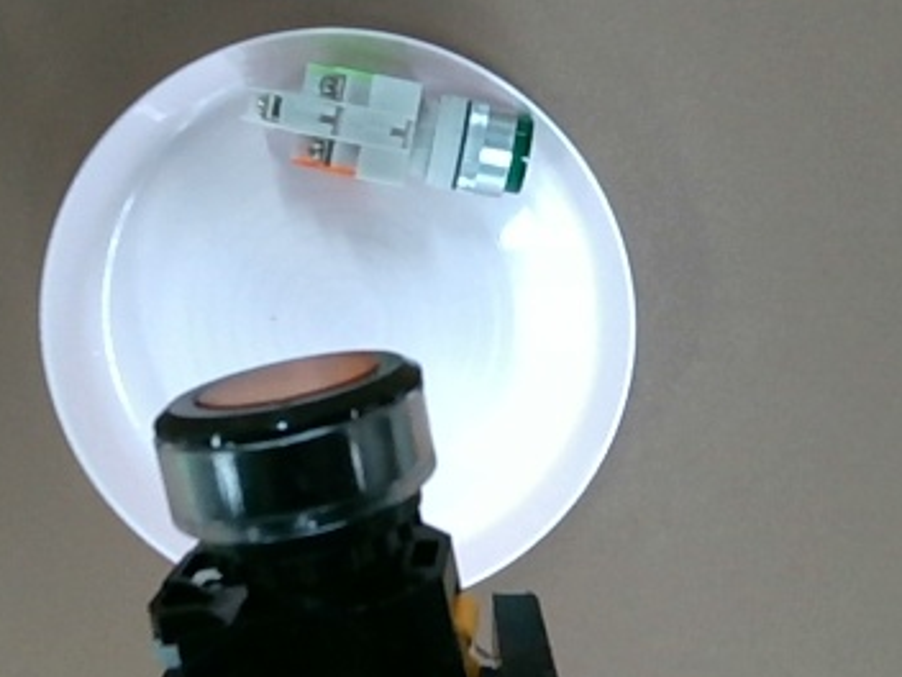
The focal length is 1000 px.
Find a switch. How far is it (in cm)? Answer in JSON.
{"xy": [293, 524], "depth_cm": 11.4}
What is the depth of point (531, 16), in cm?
31.0
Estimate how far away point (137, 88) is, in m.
0.314
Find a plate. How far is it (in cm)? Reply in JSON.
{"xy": [139, 306], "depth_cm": 32.3}
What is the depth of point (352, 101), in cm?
27.8
